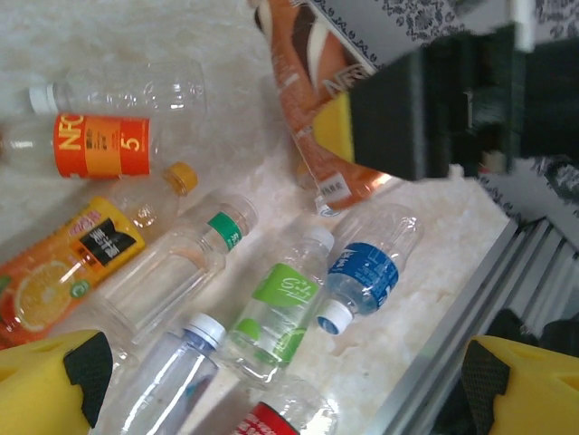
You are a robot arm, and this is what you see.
* **range the orange NFC bottle at [100, 146] to the green-label bottle at [276, 307]:** 20 cm
* **straight-line distance the orange juice bottle at [72, 262] to the blue-label bottle at [366, 272]:** 25 cm
* **further back: the orange juice bottle at [72, 262] or the orange NFC bottle at [100, 146]:** the orange NFC bottle
